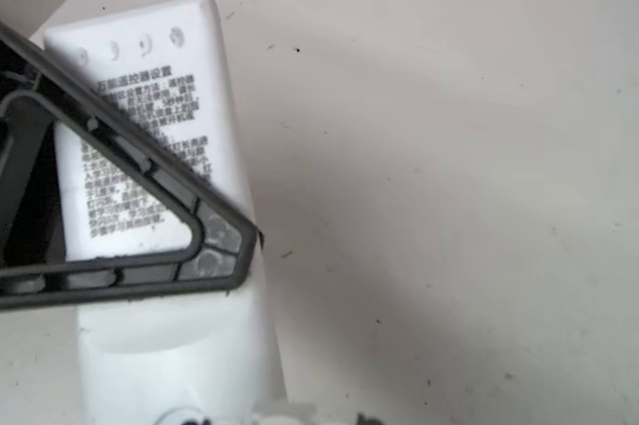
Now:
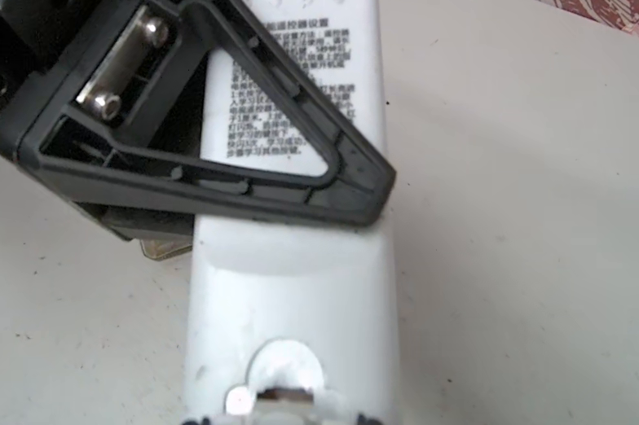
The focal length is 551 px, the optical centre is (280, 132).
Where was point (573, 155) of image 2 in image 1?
[479, 73]
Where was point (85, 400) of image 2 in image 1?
[25, 416]
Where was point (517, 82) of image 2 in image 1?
[423, 6]
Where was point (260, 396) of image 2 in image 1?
moved
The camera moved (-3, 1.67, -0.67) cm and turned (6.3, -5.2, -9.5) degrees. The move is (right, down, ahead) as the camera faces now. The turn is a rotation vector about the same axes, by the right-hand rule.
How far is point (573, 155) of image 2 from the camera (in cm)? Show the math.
Same point in image 1: (479, 73)
Lens distortion: small
With the camera's turn undone = (479, 73) rotated by (-6.3, 5.2, 9.5) degrees = (539, 172)
Parallax in x = 539 - 573 = -34 px
Pixels from centre = 539 - 280 = 259 px
Depth = (focal length * move right - pixels from centre * move ahead) / parallax = (551 * (-3) - 259 * (-0.67)) / (-34) = (-1653 - (-173.53)) / (-34) = -1479.47 / (-34) = 43.5 cm
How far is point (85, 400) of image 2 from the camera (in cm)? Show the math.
Same point in image 1: (25, 416)
Lens distortion: small, but non-square pixels can throw off triangulation
Estimated depth ~ 30.0 cm
